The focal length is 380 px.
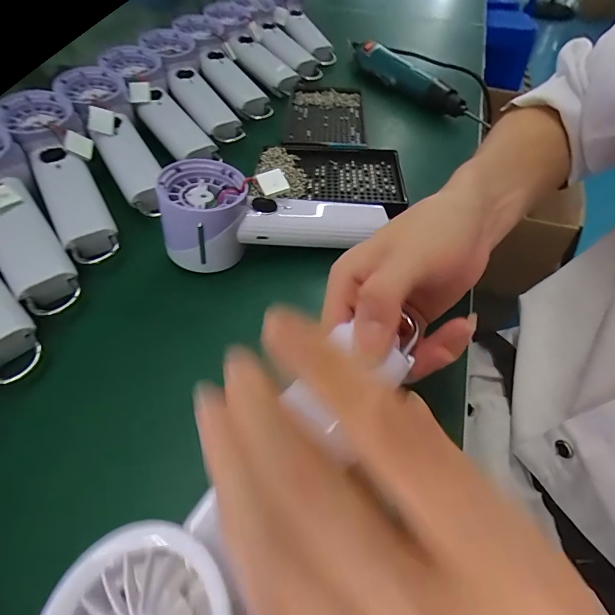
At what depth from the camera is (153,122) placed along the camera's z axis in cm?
39.7

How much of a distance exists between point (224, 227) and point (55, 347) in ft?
0.453

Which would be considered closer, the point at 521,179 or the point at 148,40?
the point at 521,179

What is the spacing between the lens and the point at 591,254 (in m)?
0.328

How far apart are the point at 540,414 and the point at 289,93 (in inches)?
17.20

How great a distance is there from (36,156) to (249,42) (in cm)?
34.6

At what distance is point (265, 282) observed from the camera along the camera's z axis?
0.304 m

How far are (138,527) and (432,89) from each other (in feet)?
1.758

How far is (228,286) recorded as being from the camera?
297mm

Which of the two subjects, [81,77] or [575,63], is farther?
[81,77]

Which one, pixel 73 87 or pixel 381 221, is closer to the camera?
pixel 381 221

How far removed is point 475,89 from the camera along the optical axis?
1.706 ft

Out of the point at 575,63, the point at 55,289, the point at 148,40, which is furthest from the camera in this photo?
the point at 148,40

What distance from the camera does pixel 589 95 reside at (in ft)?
0.939

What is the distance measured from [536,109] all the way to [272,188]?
236 millimetres

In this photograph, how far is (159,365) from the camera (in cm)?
27.8

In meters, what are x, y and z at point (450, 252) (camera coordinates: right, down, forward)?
(0.069, -0.026, 0.181)

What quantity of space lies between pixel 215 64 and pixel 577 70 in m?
0.393

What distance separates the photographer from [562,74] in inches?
12.24

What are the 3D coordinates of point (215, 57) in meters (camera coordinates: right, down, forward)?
(-0.119, -0.323, 0.484)

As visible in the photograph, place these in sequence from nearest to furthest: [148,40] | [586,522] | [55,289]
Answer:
[586,522] < [55,289] < [148,40]

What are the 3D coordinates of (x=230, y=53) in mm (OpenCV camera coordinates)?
(-98, -324, 480)

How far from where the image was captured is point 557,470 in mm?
239
